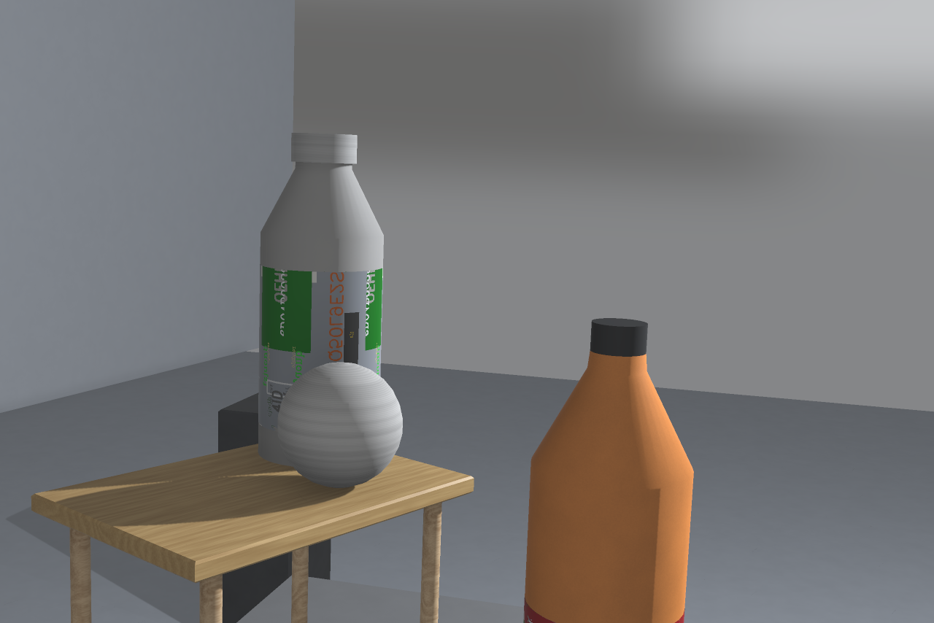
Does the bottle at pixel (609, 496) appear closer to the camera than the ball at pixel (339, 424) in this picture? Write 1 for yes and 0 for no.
0

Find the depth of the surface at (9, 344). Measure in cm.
423.5 cm

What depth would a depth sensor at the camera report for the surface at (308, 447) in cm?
45.3 cm

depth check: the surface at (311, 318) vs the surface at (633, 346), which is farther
the surface at (633, 346)

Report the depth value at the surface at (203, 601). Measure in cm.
40.3 cm

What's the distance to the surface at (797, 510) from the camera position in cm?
339.3 cm

